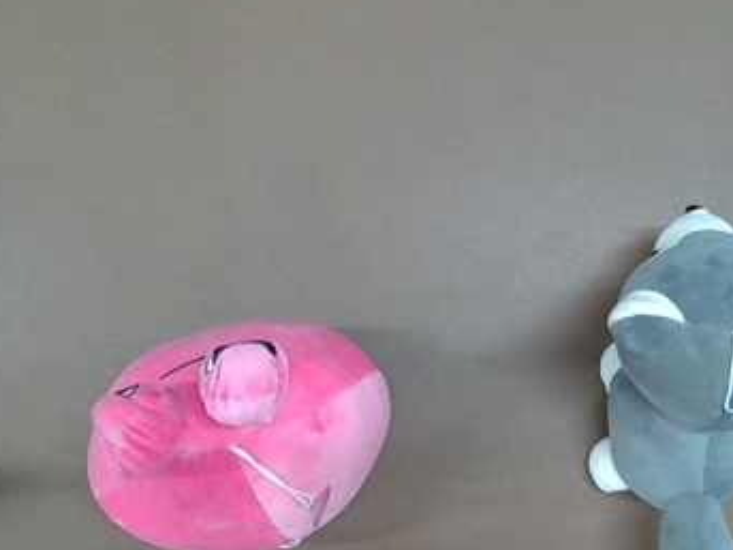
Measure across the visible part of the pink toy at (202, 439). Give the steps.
Physical span ≈ 16.2 cm
Opposite edges: (92, 439), (383, 439)
Span in pixels = 383 - 92 = 291 px
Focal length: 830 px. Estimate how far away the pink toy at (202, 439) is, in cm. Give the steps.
Depth = focal length · physical span / span in pixels = 830 · 16.2 / 291 = 46.2 cm
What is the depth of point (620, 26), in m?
0.588
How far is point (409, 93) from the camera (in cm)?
58.9
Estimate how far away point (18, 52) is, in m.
0.583
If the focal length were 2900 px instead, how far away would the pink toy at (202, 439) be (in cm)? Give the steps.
Depth = focal length · physical span / span in pixels = 2900 · 16.2 / 291 = 161.4 cm
